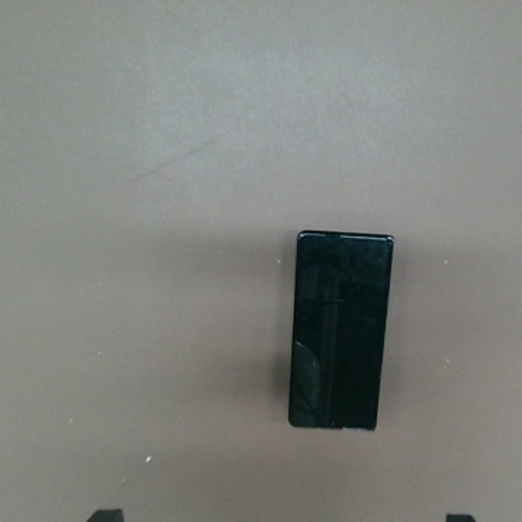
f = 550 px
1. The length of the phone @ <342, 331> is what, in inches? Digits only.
6.1
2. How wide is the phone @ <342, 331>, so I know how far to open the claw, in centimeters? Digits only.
7.0
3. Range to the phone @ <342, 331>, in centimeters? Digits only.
41.6
